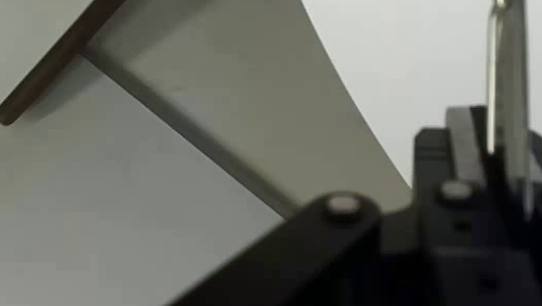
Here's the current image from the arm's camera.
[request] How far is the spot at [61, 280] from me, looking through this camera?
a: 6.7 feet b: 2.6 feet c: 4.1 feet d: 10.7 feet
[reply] c: 4.1 feet
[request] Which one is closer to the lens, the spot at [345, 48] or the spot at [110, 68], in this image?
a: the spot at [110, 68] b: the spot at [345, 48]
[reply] b: the spot at [345, 48]
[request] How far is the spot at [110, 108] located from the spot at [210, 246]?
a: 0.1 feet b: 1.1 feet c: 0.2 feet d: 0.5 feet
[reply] b: 1.1 feet
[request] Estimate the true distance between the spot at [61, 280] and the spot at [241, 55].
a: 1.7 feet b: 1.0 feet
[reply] a: 1.7 feet
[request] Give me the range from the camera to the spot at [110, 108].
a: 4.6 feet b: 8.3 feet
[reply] a: 4.6 feet
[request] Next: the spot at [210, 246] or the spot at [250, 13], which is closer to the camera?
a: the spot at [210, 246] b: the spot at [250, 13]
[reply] a: the spot at [210, 246]
